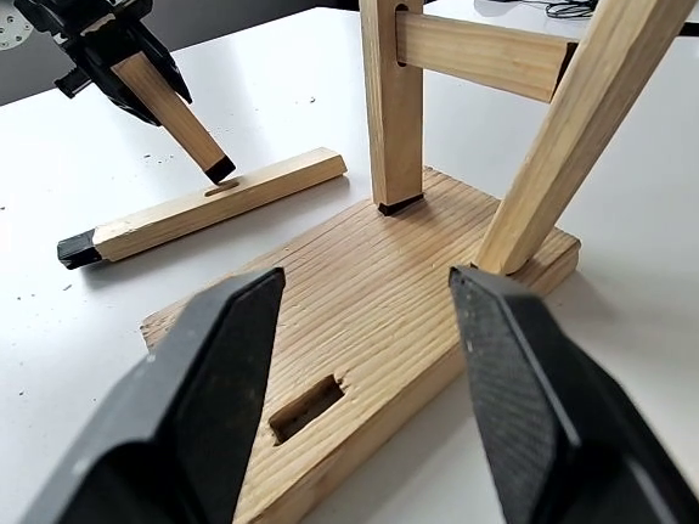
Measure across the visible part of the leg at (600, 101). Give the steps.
Physical size ≈ 2.9 cm
Endpoints: (562, 79), (624, 116)
Apparent size = √((624 - 562)² + (116 - 79)²) = 72 px
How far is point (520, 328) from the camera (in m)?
0.07
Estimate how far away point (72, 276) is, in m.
0.28
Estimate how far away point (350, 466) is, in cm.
16.2
